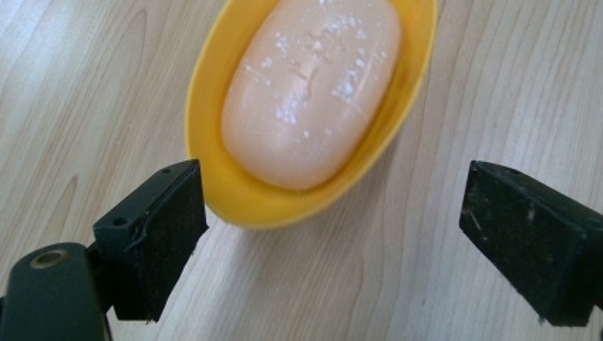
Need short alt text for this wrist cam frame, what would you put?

Pale orange soap in yellow dish

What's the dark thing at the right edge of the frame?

It's a black gripper finger, most likely the robot's own.

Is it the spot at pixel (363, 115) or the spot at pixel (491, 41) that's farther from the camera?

the spot at pixel (491, 41)

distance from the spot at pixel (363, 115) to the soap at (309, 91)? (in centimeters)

2.4 cm

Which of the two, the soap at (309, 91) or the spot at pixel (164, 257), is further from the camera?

the soap at (309, 91)

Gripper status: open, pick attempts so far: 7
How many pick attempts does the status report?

The status reports 7 pick attempts so far.

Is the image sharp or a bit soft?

It's a bit soft, with slight blur overall.

